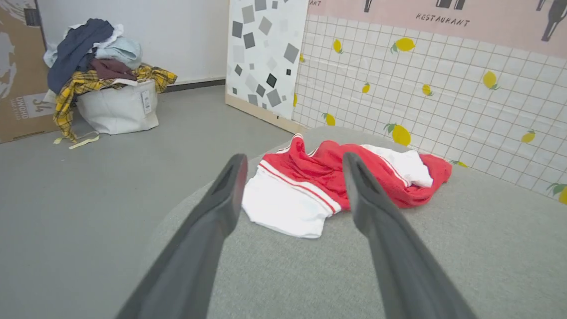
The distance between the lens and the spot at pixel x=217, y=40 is 181.8 centimetres.
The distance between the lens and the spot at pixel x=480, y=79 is 80.9 centimetres.
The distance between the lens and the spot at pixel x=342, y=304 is 24.3 centimetres.
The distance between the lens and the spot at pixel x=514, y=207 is 38.1 centimetres.
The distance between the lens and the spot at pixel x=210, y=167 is 106.2 centimetres.
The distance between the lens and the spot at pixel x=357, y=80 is 106.9 centimetres.
